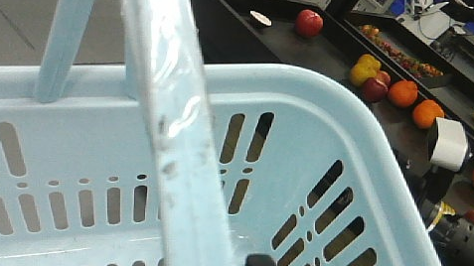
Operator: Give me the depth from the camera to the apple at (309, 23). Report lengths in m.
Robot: 1.656 metres
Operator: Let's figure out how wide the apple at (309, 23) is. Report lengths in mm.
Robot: 91 millimetres
